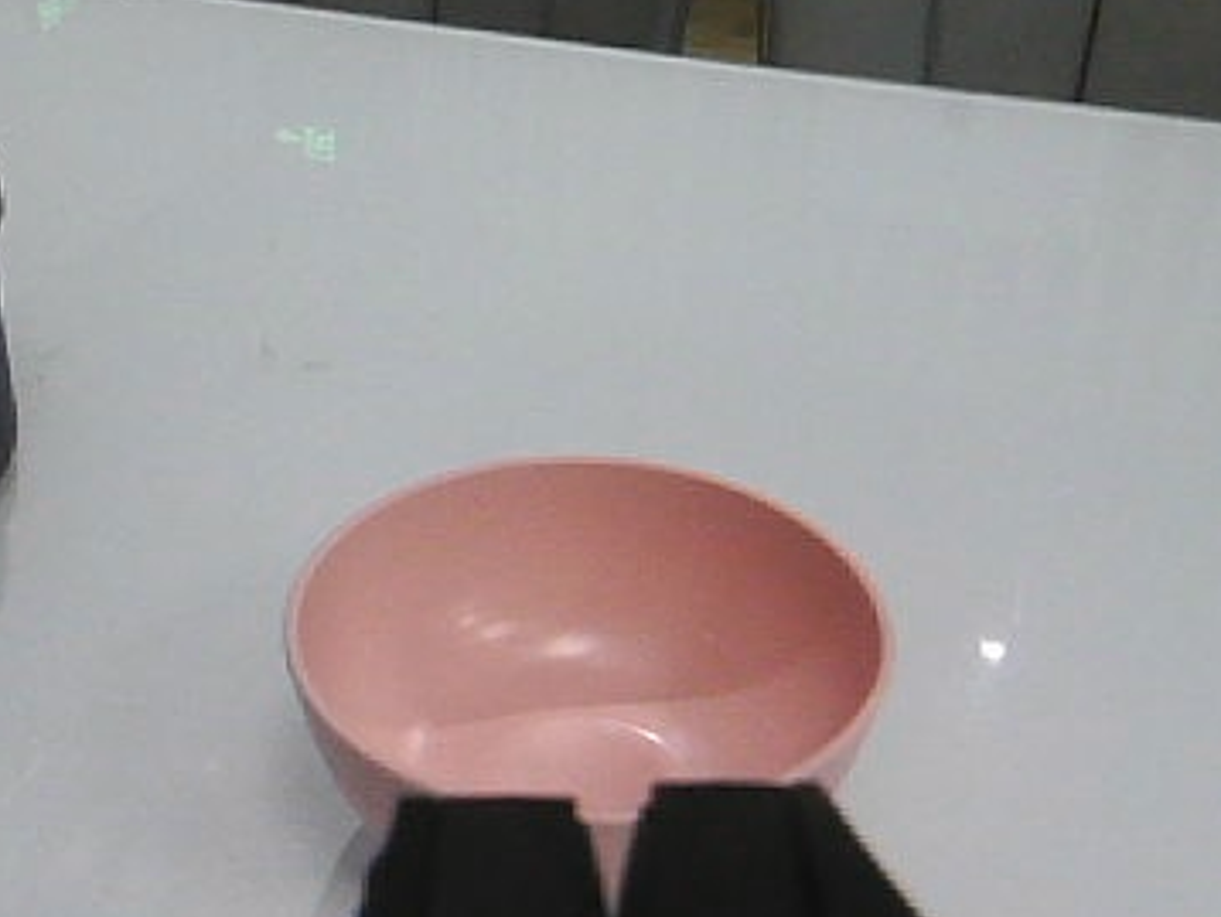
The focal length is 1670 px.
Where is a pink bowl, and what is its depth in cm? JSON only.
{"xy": [588, 618], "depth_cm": 44.3}
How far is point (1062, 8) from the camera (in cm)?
126.4
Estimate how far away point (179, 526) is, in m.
0.50
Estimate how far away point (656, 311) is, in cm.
65.1
